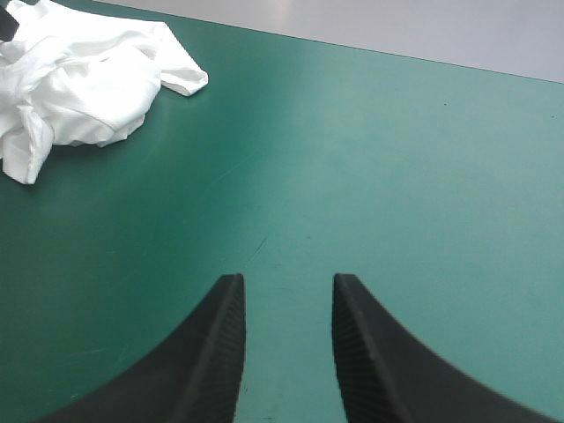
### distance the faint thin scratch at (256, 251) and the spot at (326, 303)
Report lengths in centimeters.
Around 6.8 centimeters, point to point.

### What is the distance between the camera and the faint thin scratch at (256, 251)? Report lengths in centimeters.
Looks like 34.0 centimeters.

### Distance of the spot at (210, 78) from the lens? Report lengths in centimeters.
About 54.0 centimeters.

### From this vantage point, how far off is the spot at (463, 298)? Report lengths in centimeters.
The depth is 32.2 centimeters.

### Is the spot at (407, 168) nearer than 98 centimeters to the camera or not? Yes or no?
yes

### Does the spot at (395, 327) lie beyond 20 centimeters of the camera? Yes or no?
no

